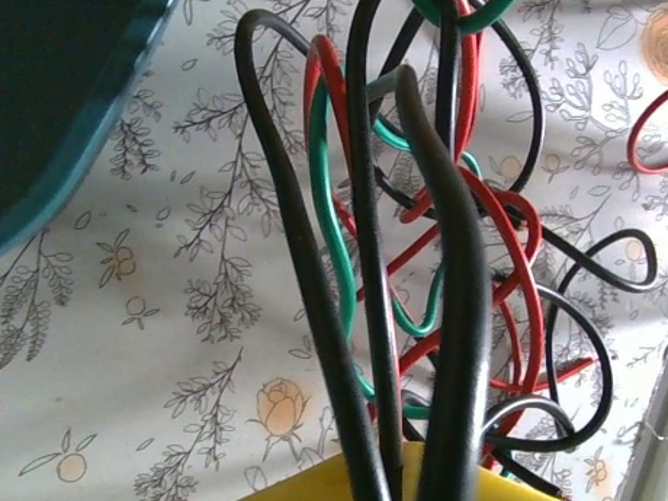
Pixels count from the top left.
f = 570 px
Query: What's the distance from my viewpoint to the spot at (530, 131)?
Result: 22.4 cm
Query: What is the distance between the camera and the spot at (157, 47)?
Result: 19.0 cm
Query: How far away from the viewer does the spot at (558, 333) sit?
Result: 22.2 cm
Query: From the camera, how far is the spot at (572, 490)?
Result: 22.0 cm
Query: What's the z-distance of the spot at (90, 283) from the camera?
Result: 18.1 cm
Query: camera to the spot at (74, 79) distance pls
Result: 18.0 cm
